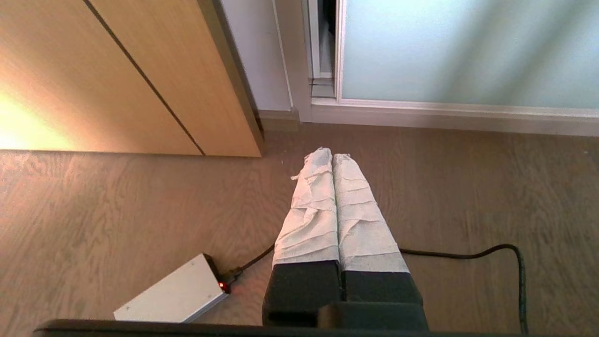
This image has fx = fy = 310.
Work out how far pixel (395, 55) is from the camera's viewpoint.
The depth is 649 mm.

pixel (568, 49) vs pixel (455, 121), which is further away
Pixel (455, 121) is further.

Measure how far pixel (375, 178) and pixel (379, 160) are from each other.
I get 53 mm.

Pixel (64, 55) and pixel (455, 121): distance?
Looks like 862 mm.

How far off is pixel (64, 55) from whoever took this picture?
It's 500 mm away.

